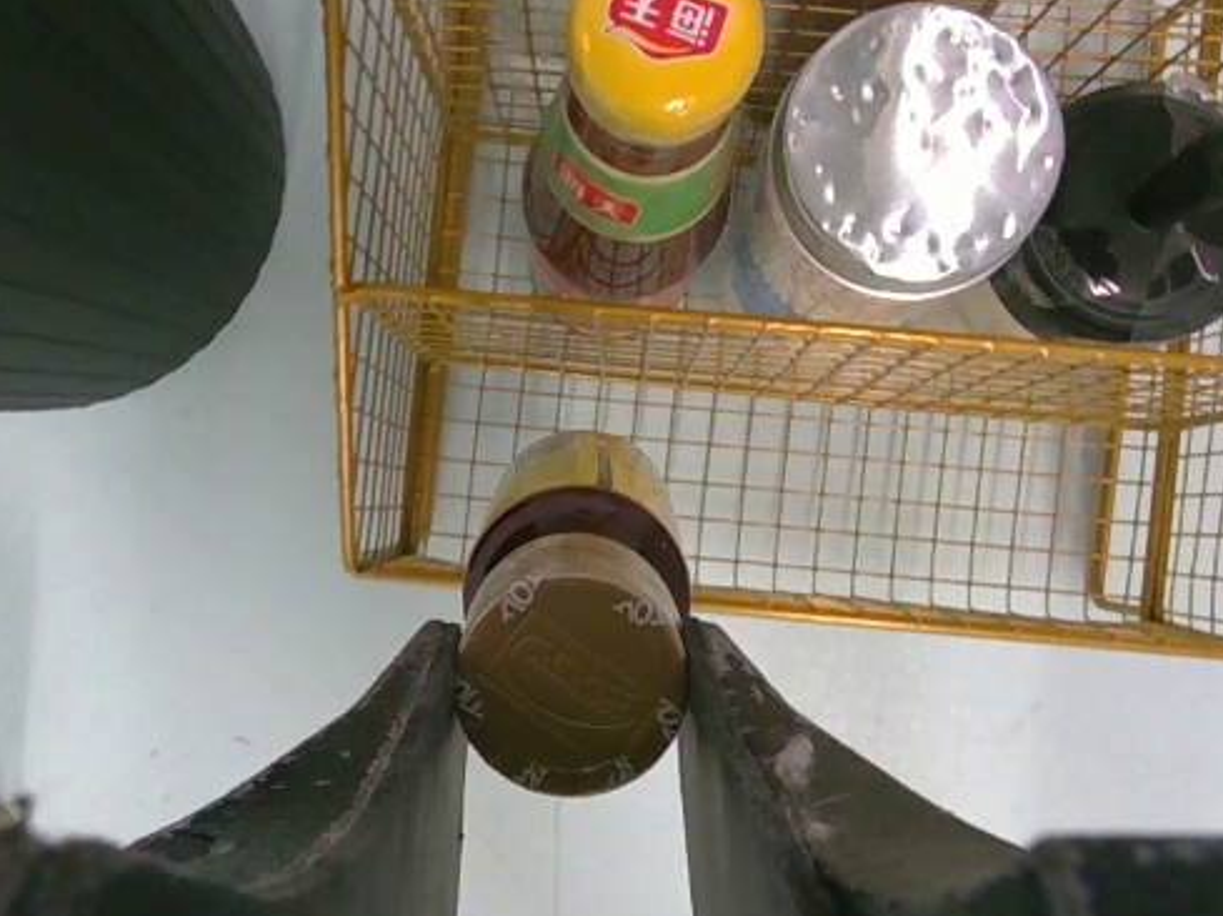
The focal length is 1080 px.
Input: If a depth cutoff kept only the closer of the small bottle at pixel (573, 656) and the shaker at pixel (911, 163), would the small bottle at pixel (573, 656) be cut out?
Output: no
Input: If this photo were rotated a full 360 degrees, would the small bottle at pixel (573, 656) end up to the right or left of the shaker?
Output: left
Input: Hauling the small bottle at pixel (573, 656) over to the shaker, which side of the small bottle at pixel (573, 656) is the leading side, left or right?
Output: right
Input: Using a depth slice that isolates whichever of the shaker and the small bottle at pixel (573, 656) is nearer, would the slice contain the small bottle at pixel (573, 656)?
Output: yes
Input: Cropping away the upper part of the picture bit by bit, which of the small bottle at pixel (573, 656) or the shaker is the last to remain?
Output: the small bottle
